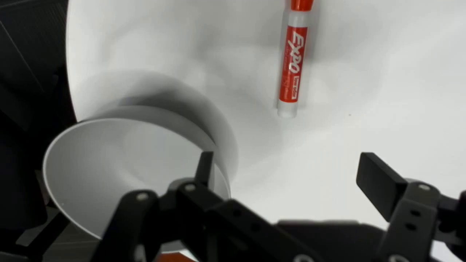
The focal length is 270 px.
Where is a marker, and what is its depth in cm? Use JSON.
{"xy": [296, 48], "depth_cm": 21.7}
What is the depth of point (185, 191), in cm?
11.1
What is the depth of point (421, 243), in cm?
7.6
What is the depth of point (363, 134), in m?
0.28
